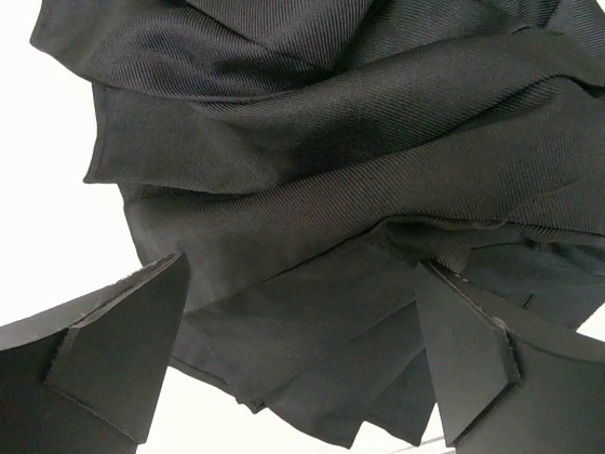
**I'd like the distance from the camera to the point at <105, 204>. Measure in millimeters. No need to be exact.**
About 246 millimeters

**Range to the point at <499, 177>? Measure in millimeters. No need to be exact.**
About 131 millimeters

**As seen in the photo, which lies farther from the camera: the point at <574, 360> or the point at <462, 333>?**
The point at <462, 333>

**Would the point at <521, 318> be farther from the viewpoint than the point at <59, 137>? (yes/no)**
No

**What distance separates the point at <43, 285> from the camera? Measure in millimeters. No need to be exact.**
About 271 millimeters

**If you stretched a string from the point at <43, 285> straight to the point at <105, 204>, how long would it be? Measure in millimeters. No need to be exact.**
About 75 millimeters

